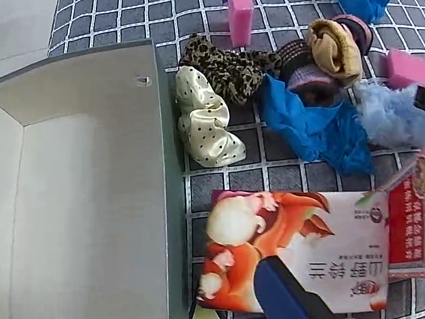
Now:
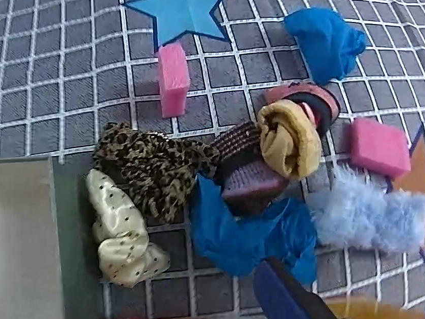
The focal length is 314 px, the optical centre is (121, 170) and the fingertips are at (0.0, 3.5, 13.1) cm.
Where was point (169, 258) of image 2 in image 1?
[244, 149]
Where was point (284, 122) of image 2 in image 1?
[328, 31]
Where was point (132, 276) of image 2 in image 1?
[215, 149]
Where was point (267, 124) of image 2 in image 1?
[315, 34]
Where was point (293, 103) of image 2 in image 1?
[333, 21]
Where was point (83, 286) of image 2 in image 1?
[173, 170]
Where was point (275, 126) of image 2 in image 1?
[322, 35]
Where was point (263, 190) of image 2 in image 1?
[318, 83]
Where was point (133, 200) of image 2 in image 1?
[215, 89]
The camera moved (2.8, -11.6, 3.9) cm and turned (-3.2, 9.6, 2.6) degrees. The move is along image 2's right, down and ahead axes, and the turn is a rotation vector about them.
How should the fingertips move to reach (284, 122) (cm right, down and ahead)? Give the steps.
Same point in image 1: (328, 31)
Lens distortion: too large to triangulate
Depth by eye ~ 21.0 cm
Right of the camera ~ 12.2 cm
Down from the camera ~ -3.6 cm
From the fingertips = (right, down, depth) - fingertips = (12.2, -3.6, 21.0) - (0.0, 3.5, 13.1) = (12.2, -7.1, 7.9) cm
Between the fingers? no
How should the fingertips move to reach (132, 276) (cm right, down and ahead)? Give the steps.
Same point in image 1: (215, 149)
Lens distortion: small
Without the rotation = (215, 149) rotated by (3.2, -9.6, -2.6) degrees = (159, 129)
Disparity in y = 129 - 276 = -147 px
Pixels from centre = 129 - 170 = -41 px
Depth = (focal length * move down - pixels from centre * move ahead) / disparity = (314 * (-11.6) - (-41) * 3.9) / (-147) = (-3642.4 - (-159.9)) / (-147) = -3482.5 / (-147) = 23.7 cm
Right of the camera ~ 0.8 cm
Down from the camera ~ 8.3 cm
From the fingertips = (right, down, depth) - fingertips = (0.8, 8.3, 23.7) - (0.0, 3.5, 13.1) = (0.8, 4.8, 10.6) cm
Between the fingers? no
